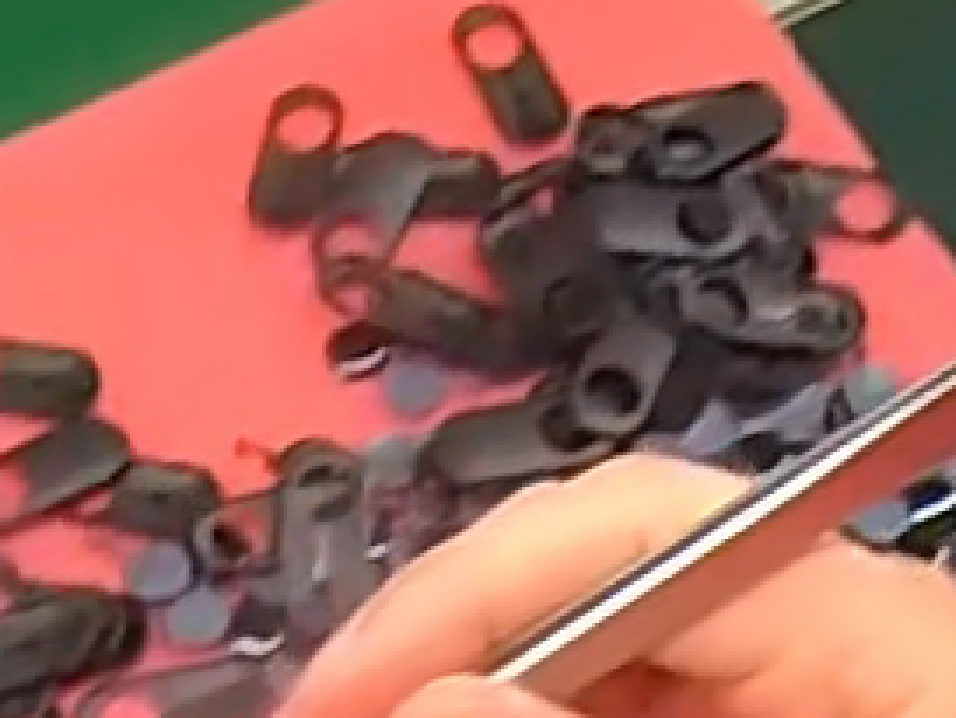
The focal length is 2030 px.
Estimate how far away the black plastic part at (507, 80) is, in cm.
38.1
